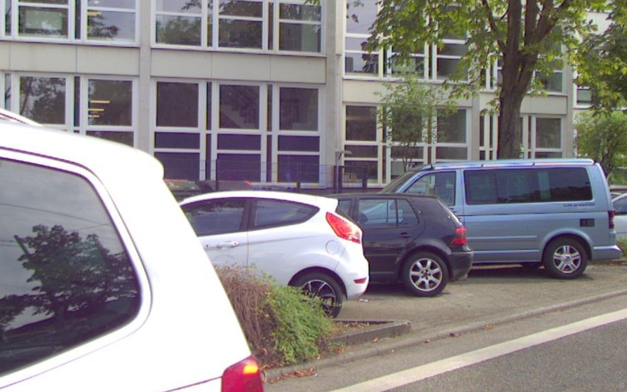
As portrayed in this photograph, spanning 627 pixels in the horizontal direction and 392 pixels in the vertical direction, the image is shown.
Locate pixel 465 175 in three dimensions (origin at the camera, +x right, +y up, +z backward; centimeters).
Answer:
(254, 34, -1238)

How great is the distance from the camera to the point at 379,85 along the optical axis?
25377 mm

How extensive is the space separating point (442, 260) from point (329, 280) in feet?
9.23

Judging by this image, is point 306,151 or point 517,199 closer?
point 517,199

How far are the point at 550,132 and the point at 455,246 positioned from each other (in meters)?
23.1

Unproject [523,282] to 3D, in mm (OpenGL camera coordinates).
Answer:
(3181, -1266, -11393)

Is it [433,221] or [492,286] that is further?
[492,286]

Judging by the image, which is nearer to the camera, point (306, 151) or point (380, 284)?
point (380, 284)

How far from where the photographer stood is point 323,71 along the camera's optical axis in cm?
2042

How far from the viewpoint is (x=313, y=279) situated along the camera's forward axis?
766cm

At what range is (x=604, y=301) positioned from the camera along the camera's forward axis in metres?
9.92

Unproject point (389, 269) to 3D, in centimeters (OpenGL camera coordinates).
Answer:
(104, -99, -1005)

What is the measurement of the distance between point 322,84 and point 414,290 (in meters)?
11.2

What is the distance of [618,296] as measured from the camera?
1036 centimetres

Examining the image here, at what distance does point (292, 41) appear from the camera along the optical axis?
21.4 m

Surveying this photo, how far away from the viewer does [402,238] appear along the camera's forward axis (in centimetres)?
1004

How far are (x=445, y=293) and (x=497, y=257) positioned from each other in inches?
99.9

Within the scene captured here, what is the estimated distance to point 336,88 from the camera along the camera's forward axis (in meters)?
20.5

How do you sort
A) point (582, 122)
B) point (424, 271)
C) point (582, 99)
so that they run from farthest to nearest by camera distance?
1. point (582, 99)
2. point (582, 122)
3. point (424, 271)

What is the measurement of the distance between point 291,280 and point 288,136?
12.7 metres

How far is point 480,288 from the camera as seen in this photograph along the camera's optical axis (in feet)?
34.7

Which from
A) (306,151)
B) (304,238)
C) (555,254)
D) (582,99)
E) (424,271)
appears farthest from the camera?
(582,99)

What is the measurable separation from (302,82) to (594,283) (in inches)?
431
